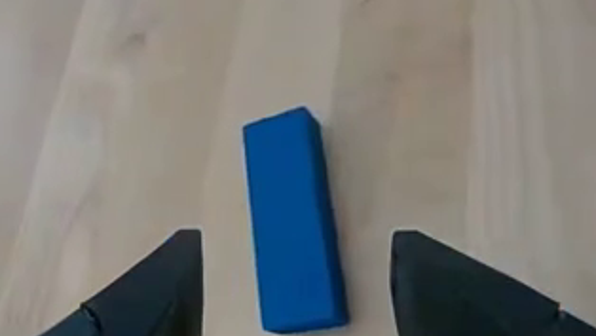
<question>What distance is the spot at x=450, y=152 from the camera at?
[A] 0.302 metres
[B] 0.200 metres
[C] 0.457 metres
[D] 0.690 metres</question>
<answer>[B]</answer>
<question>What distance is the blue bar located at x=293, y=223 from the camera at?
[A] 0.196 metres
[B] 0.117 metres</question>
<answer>[A]</answer>
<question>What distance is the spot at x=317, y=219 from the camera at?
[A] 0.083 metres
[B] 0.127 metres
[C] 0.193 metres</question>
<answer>[C]</answer>
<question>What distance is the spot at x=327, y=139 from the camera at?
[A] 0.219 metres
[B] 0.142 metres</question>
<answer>[A]</answer>
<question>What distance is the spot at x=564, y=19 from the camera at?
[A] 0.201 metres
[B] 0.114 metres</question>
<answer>[A]</answer>
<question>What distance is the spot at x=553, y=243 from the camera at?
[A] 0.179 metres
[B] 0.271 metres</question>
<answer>[A]</answer>
